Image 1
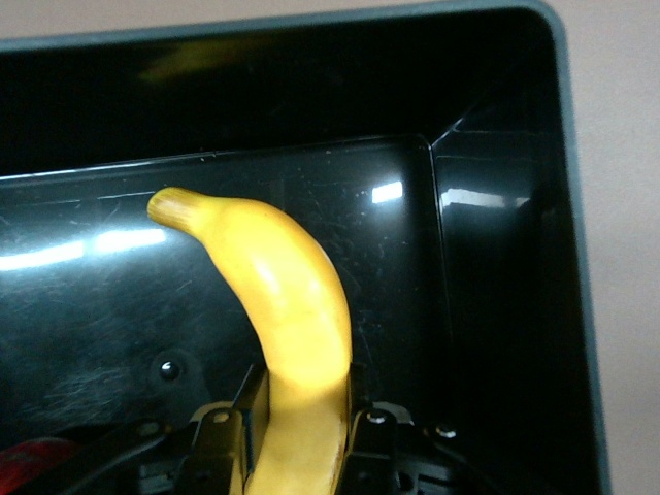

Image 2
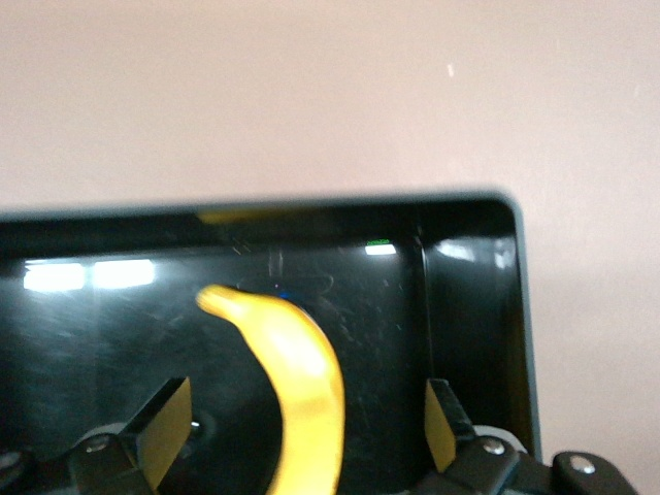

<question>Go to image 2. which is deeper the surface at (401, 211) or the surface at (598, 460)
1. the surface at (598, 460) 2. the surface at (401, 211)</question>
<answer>2</answer>
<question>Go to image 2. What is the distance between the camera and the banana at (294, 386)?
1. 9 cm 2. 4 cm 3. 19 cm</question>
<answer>3</answer>
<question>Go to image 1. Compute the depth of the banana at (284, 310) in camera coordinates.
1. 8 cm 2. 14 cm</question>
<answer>2</answer>
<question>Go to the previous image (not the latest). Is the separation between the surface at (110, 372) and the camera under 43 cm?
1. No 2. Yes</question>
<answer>2</answer>
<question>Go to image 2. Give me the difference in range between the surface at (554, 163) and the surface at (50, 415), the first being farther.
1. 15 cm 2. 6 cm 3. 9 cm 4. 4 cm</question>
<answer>4</answer>
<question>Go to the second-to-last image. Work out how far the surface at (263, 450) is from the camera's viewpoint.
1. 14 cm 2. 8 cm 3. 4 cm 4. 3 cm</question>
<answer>1</answer>
